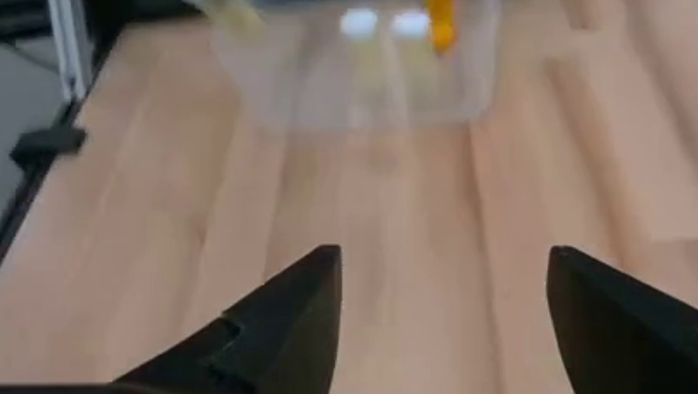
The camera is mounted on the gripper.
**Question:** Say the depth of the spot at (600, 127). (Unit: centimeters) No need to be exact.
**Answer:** The spot at (600, 127) sits about 37cm away.

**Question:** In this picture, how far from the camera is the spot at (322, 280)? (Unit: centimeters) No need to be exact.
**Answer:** It's about 9cm away.

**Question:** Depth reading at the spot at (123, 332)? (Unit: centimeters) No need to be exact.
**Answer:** Depth: 35cm.

